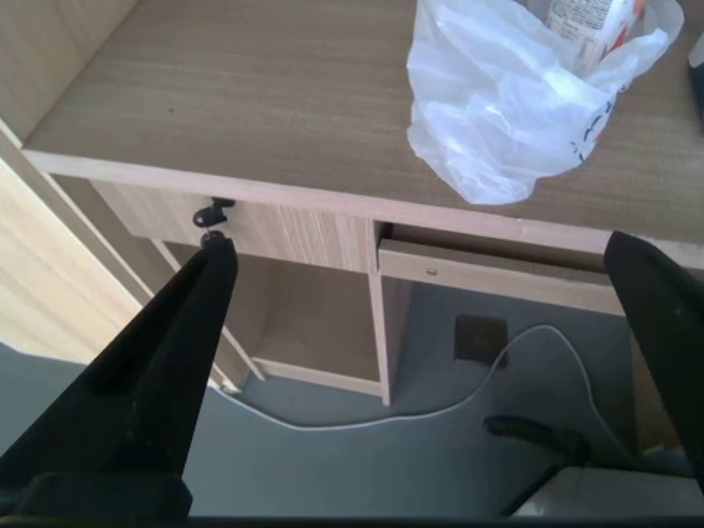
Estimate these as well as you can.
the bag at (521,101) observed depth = 299 millimetres
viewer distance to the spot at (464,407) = 955 millimetres
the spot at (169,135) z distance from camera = 429 millimetres
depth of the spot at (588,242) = 361 millimetres
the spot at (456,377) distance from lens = 985 millimetres
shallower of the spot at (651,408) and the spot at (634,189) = the spot at (634,189)
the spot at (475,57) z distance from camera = 315 millimetres
